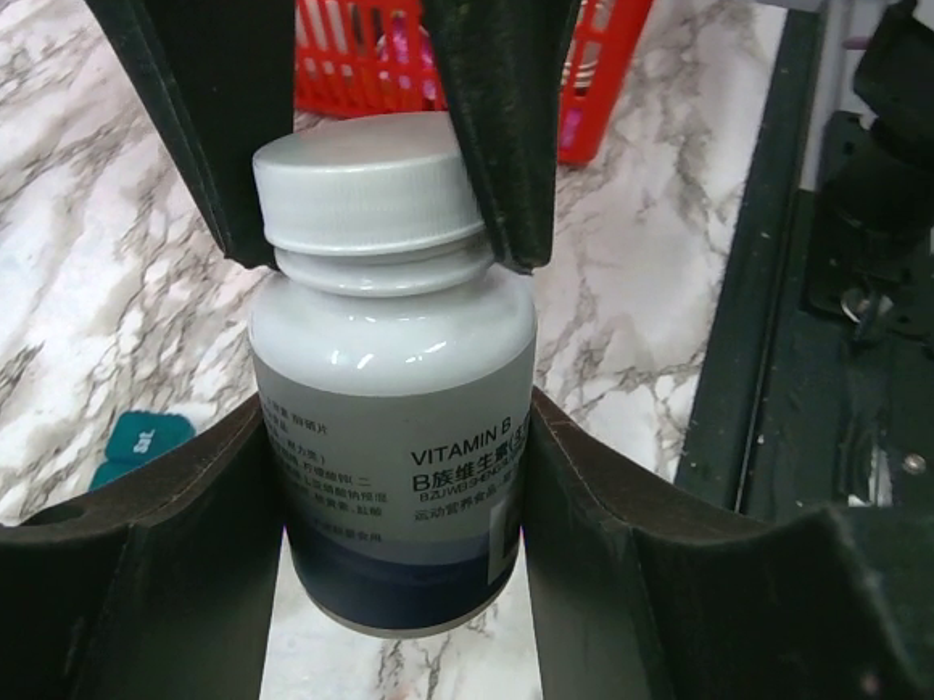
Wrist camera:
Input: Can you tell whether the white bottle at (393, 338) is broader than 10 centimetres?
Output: nope
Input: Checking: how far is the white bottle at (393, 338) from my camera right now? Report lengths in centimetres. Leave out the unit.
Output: 9.2
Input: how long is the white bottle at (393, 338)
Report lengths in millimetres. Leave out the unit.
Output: 95
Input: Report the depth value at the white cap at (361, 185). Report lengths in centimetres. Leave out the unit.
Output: 8.2
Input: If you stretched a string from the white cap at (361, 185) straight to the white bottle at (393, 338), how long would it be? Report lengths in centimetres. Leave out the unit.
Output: 2.3
